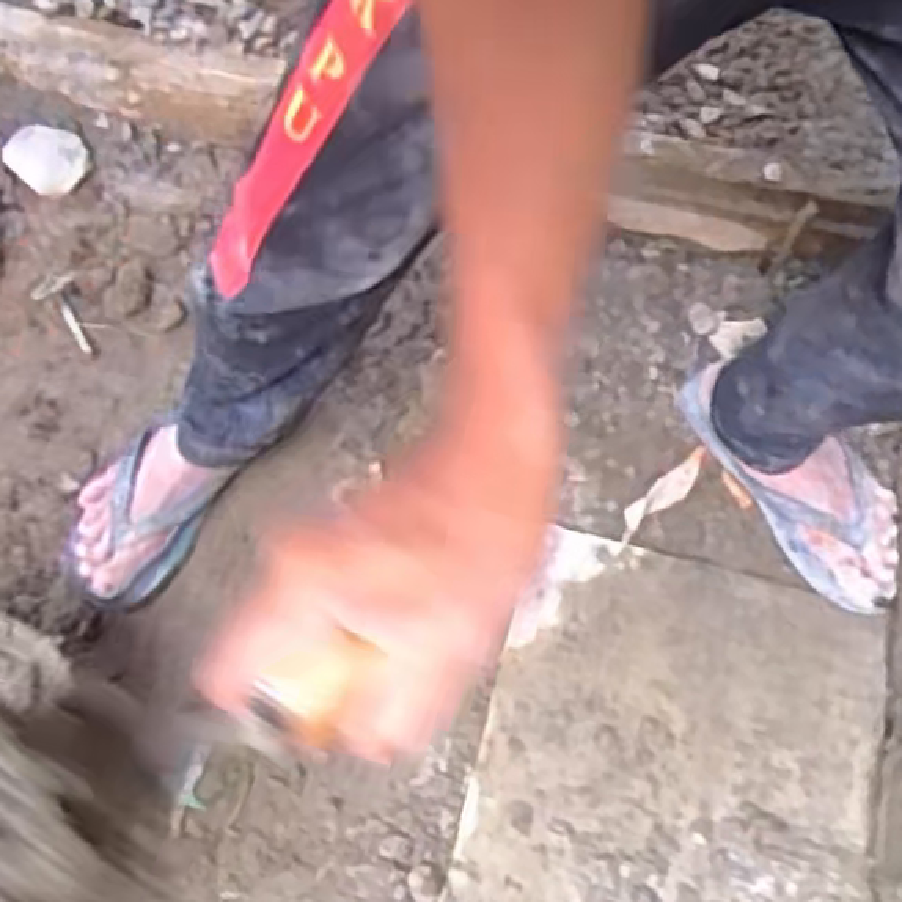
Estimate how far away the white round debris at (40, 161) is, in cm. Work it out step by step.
Opposite edges: (1, 161), (91, 161)
Real size ≈ 10.5 cm
Size in the image = 91 − 1 = 90 px
Focal length ≈ 1100 px
Depth = focal length × real size / size in the image = 1100 × 10.5 / 90 = 128.3 cm
